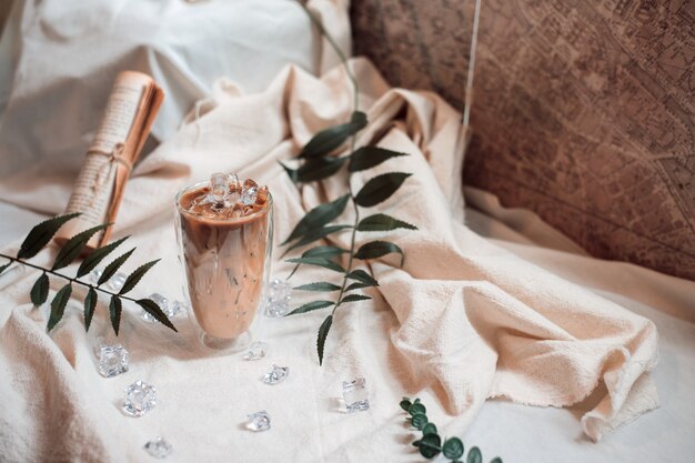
Question: Give an estimate of the overall length of the glass rim.
[A] 10.7cm
[B] 15.3cm
[C] 7.5cm
Answer: [C]

Question: What's the span of the green leaf near (333, 137) along its longest direction?
[A] 13.5cm
[B] 4.1cm
[C] 2.3cm
[D] 7.5cm
Answer: [D]

Question: What's the physical length of the glass of iced coffee near (224, 255)?
[A] 28.3cm
[B] 13.9cm
[C] 57.4cm
Answer: [B]

